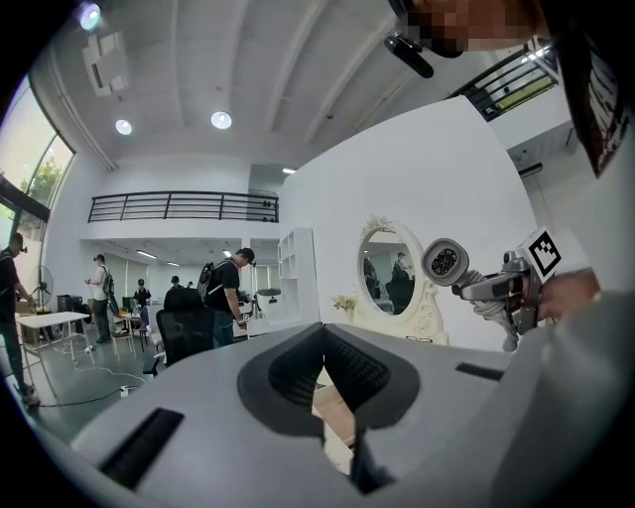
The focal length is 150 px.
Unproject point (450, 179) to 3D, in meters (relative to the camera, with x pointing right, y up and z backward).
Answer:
(0.648, 0.356, -0.547)

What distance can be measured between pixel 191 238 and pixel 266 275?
483.5cm

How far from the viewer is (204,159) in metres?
3.40

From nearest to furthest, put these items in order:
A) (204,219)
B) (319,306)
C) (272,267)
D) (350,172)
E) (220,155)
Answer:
(350,172), (319,306), (204,219), (220,155), (272,267)

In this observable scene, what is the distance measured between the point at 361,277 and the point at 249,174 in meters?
4.60

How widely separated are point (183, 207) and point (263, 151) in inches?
113.54

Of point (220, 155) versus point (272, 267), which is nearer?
point (220, 155)

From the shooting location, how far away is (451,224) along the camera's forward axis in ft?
1.86

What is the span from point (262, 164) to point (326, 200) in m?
3.87

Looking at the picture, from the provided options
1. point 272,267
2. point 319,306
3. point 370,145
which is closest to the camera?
point 370,145

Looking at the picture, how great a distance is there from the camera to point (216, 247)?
3924 mm

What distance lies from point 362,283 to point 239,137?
5267mm

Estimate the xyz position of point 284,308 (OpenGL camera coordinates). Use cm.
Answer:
(-54.1, -89.2, -224.2)

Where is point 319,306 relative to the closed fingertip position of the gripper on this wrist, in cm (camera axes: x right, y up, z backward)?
(0.9, -59.6, -160.6)

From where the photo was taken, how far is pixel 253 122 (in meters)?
3.36

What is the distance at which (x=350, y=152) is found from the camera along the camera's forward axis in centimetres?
122.4

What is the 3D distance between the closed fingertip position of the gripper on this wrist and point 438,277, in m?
0.18

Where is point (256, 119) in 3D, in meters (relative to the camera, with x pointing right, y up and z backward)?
(-1.784, 3.806, -3.279)

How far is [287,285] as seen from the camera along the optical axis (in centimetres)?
223.6

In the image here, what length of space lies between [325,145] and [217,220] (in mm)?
4445

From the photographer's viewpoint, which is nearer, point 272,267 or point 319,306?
point 319,306

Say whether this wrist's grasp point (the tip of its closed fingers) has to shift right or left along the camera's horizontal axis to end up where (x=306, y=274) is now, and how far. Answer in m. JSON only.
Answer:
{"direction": "left", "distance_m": 0.158}

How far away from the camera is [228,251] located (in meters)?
4.40

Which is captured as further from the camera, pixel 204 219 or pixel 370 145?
pixel 204 219

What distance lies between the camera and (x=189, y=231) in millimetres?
2811

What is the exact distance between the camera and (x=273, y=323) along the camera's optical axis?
59.63 inches

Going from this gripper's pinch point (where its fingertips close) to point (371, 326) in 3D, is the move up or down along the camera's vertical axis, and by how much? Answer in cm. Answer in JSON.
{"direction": "down", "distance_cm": 47.7}
